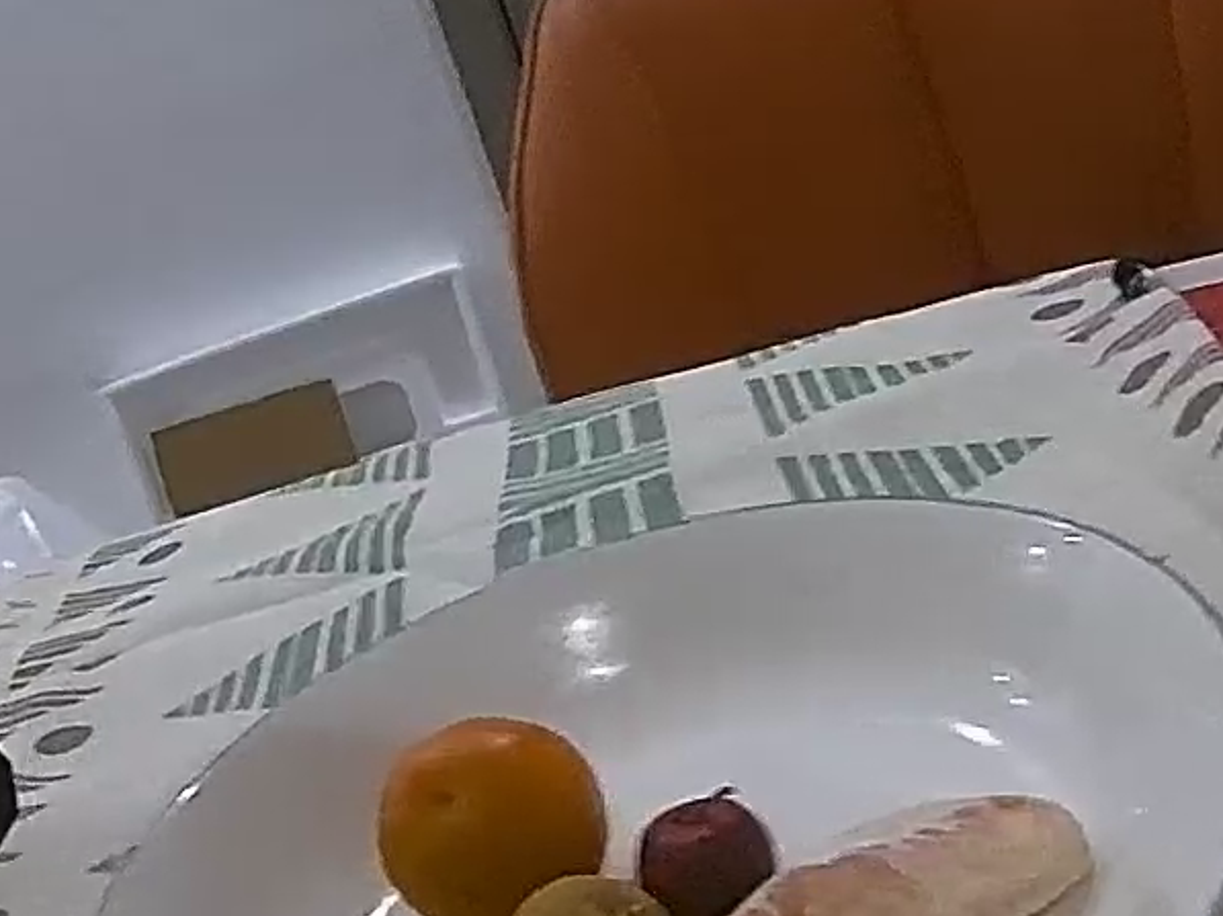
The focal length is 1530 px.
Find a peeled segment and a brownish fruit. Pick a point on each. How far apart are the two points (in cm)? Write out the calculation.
Peeled segment: at (939, 896), depth ~ 23.4 cm
Brownish fruit: at (699, 859), depth ~ 26.1 cm
Offset in the image plane ~ 3.6 cm
Depth offset = 26.1 - 23.4 = 2.7 cm
Straight-line distance = sqrt(offset in the image plane**2 + depth offset**2) = sqrt(3.6**2 + 2.7**2) = 4.5 cm
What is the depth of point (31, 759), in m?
0.438
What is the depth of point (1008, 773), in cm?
27.0
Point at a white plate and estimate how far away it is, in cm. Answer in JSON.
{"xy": [849, 664], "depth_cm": 30.8}
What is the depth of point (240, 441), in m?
1.828
